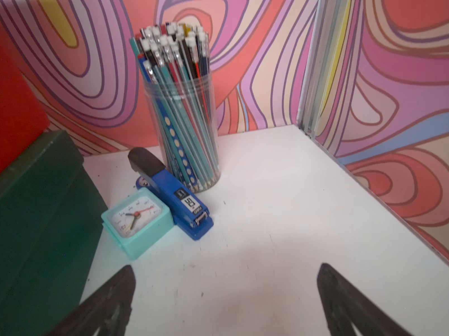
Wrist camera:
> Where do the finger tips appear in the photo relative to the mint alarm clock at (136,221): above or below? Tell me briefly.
The finger tips appear below the mint alarm clock at (136,221) in the photo.
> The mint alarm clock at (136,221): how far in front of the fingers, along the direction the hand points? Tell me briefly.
10.3 centimetres.
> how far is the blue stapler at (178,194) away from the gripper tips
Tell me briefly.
Distance is 14.5 centimetres.
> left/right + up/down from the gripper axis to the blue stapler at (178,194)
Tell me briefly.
It's 6.2 centimetres left and 3.9 centimetres down.
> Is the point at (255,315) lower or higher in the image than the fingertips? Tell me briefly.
In the image, the point at (255,315) appears lower than the fingertips.
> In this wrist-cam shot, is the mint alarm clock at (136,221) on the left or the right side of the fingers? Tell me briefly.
left
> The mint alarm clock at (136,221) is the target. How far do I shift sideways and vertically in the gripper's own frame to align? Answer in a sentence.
It's 10.6 centimetres left and 5.9 centimetres down in the gripper's frame.
